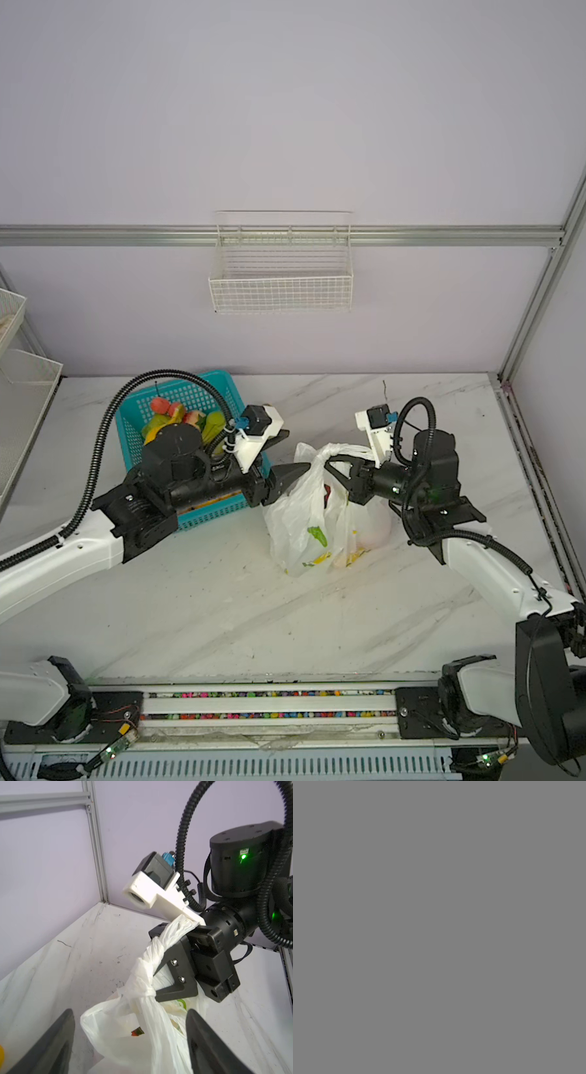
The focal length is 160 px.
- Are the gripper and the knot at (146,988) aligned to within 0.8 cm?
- No
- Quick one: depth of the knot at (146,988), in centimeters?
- About 13.2 cm
